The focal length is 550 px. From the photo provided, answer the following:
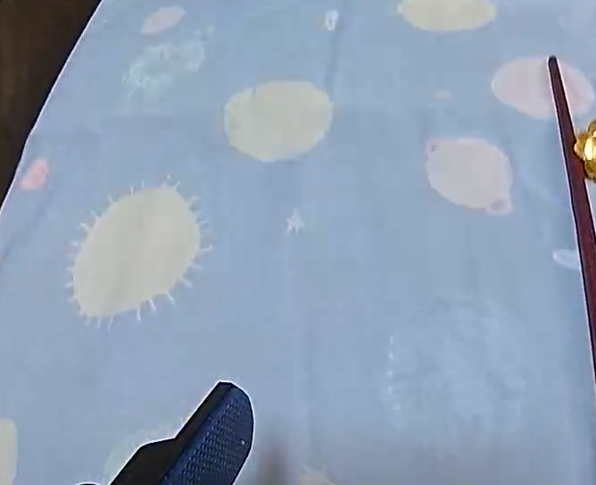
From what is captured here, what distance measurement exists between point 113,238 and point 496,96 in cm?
18.0

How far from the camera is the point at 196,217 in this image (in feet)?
0.730

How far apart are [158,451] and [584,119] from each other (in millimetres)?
213

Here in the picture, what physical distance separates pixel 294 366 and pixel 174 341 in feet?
0.152

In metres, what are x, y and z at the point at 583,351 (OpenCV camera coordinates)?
(0.090, 0.036, 0.157)

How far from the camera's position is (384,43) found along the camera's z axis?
0.267 metres

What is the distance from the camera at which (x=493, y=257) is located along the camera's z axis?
0.606 ft

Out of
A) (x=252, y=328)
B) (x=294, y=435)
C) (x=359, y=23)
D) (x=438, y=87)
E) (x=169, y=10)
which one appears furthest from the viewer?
(x=169, y=10)

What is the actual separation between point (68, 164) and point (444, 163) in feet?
0.603

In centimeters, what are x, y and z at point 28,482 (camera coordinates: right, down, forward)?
(-10.6, 8.5, 17.2)

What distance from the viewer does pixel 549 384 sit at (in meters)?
0.154

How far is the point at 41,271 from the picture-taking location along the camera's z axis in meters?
0.226

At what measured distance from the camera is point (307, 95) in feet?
0.828

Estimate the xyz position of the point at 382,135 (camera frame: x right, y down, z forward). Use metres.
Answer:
(0.035, -0.045, 0.228)

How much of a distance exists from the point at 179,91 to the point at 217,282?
0.120m

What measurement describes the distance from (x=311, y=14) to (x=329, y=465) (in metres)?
0.238

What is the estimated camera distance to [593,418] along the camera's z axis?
14.4cm

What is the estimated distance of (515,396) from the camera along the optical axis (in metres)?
0.155

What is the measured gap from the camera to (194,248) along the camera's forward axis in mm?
214

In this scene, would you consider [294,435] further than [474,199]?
No

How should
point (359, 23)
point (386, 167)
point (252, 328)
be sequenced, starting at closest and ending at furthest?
point (252, 328)
point (386, 167)
point (359, 23)

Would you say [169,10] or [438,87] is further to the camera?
[169,10]

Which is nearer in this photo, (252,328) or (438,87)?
(252,328)
